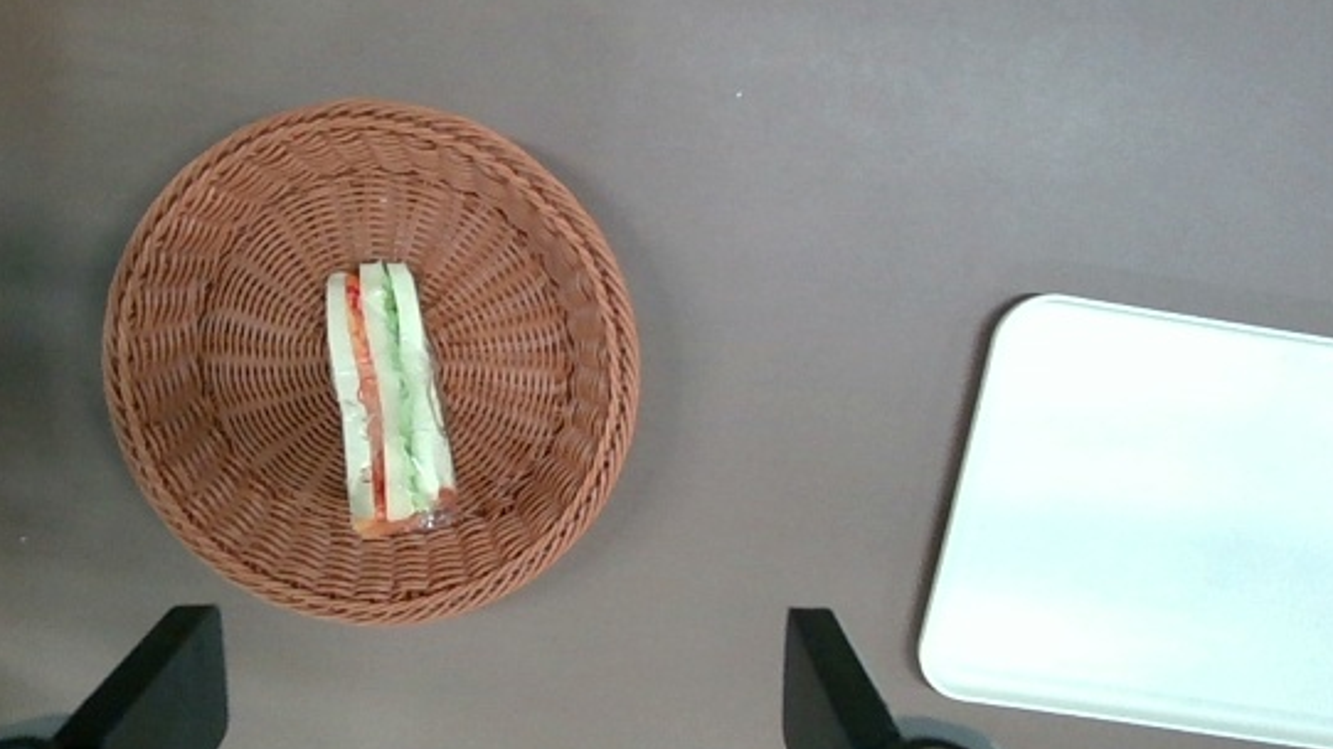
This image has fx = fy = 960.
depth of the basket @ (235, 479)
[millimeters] 571 millimeters.
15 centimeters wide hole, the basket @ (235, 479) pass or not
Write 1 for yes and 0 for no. 0
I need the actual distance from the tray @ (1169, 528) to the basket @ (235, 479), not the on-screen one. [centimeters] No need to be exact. 58 centimeters.
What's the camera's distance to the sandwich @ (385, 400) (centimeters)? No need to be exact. 49 centimeters.
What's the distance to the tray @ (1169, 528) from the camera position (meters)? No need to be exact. 0.59 meters.
